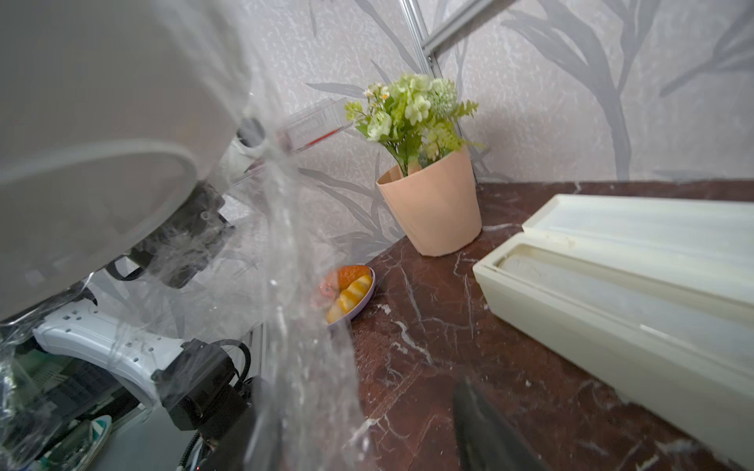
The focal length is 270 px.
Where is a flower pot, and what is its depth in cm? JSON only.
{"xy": [430, 198], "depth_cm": 49.4}
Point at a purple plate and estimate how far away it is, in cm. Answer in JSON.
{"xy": [354, 311], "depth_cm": 51.0}
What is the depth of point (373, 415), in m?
0.34
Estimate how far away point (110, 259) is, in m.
0.11
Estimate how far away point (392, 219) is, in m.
0.81
